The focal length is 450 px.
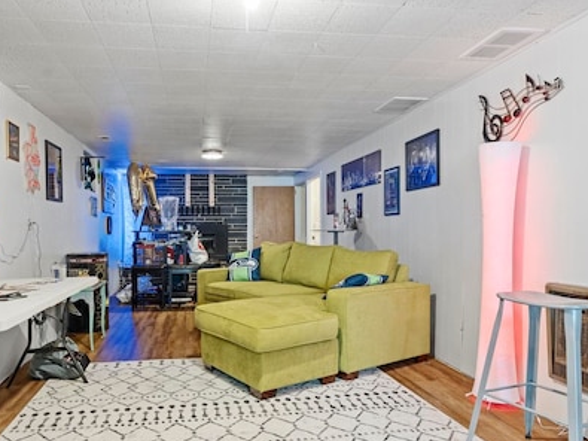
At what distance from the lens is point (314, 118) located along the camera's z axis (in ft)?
15.5

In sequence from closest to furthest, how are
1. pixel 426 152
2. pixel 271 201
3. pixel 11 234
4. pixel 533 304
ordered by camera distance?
pixel 533 304 → pixel 11 234 → pixel 426 152 → pixel 271 201

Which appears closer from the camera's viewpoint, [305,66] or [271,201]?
[305,66]

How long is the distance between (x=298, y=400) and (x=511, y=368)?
133 cm

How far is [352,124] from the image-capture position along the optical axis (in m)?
5.03

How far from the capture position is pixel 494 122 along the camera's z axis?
3296mm

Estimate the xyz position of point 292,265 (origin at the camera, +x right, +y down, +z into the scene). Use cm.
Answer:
(-3, 54, 537)

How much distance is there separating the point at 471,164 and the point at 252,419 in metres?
2.43

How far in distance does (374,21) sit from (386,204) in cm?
273

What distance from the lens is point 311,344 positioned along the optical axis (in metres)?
3.17

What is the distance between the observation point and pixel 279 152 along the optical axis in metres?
6.77

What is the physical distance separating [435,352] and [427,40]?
8.47ft

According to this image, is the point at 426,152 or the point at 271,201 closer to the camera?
the point at 426,152

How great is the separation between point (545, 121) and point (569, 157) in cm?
30

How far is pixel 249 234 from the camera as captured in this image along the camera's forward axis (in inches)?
357

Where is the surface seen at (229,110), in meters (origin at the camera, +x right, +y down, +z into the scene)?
(-0.62, -1.03, 4.33)

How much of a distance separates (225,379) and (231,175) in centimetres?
599

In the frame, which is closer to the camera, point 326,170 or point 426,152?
point 426,152

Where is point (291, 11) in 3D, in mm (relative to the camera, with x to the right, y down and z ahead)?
(-26, -1065, 2390)

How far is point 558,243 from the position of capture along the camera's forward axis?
2.77 m

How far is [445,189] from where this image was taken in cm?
393

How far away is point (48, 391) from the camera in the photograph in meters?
2.98

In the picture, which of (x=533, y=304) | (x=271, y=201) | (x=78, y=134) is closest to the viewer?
(x=533, y=304)
